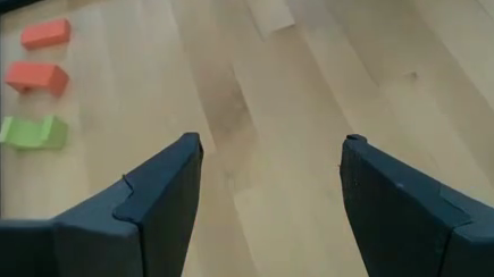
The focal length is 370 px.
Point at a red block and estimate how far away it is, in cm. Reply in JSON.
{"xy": [31, 76], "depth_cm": 44.4}
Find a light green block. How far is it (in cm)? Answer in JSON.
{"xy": [25, 134], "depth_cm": 41.7}
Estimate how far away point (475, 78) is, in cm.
39.4
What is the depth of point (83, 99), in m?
0.45
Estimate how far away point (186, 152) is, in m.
0.09
